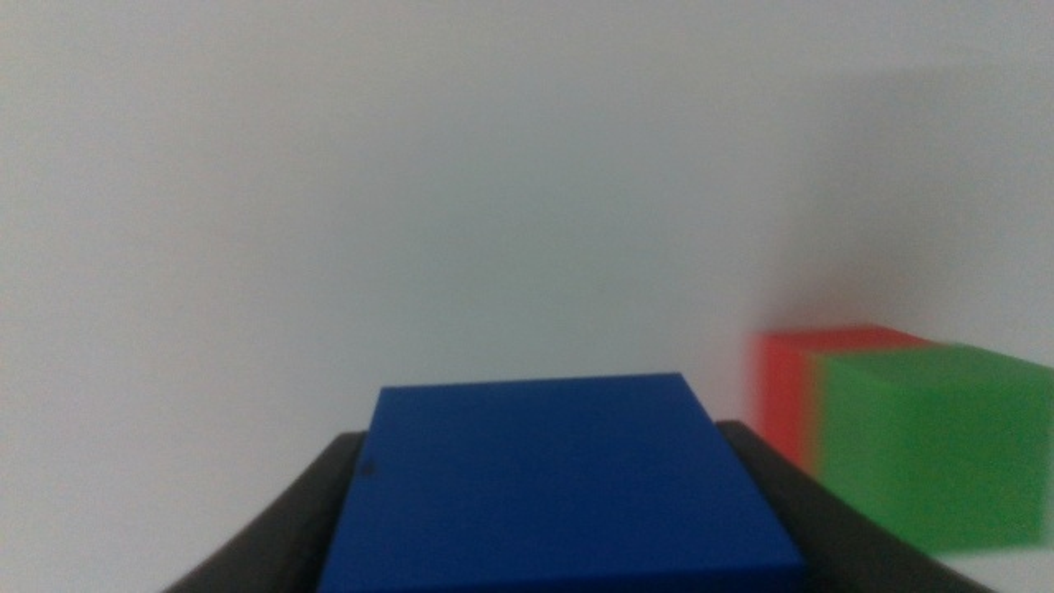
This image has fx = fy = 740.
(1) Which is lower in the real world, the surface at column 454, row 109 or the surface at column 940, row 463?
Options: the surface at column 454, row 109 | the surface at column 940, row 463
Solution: the surface at column 454, row 109
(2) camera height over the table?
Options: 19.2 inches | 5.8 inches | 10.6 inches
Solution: 10.6 inches
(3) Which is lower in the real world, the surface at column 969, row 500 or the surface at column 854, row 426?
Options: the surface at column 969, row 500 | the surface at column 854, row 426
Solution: the surface at column 854, row 426
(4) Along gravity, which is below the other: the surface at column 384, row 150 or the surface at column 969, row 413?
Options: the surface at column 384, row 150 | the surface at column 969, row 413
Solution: the surface at column 384, row 150
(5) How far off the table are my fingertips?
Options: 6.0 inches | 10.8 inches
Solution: 6.0 inches
